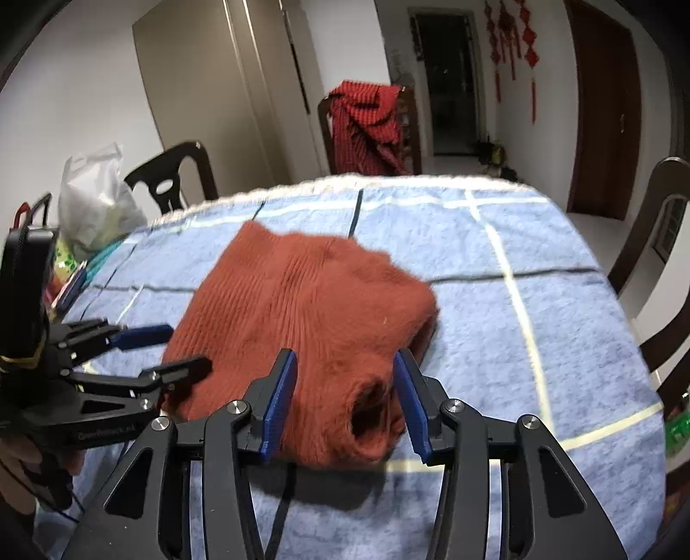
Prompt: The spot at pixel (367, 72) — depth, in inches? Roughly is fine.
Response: 49 in.

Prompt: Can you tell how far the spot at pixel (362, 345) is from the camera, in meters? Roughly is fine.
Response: 0.14 m.

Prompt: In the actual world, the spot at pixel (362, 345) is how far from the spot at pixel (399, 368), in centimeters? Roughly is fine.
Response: 4 cm.

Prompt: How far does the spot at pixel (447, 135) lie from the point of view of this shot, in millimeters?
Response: 2770 mm.

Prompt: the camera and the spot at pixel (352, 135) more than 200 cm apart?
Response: Nope.

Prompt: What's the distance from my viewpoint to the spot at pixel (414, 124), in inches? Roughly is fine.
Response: 35 in.

